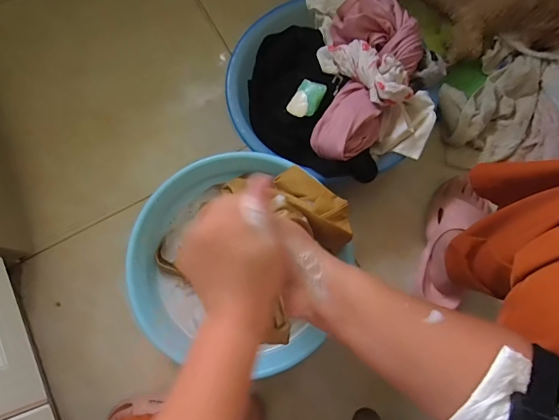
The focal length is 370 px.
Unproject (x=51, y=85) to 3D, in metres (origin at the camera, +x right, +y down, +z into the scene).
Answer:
(-0.475, -0.259, 0.762)

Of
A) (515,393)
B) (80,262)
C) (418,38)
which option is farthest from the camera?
(80,262)

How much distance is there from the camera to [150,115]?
79.9 centimetres

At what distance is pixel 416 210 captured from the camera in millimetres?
757

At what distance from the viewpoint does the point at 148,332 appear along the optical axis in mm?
558

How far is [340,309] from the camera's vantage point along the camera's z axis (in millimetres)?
287

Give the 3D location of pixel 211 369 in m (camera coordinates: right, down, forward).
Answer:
(-0.045, 0.106, 0.244)

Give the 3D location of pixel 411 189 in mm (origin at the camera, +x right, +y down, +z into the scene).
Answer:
(269, -42, 746)

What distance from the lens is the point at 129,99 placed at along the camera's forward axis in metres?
0.794

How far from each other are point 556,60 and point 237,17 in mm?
671

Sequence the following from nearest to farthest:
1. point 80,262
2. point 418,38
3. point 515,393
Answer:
point 515,393, point 418,38, point 80,262

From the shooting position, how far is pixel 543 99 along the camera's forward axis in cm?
73.3

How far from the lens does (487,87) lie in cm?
72.7

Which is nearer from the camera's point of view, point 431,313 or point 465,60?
point 431,313

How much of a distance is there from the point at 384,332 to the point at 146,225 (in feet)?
1.394

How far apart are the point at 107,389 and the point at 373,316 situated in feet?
1.985

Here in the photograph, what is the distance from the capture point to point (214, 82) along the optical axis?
2.616ft

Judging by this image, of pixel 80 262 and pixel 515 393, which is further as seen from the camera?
pixel 80 262

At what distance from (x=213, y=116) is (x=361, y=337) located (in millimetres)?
626

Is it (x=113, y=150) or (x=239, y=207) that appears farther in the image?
(x=113, y=150)

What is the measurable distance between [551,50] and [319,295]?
77.3cm

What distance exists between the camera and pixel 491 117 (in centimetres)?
74.0

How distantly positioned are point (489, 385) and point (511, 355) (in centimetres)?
2.5
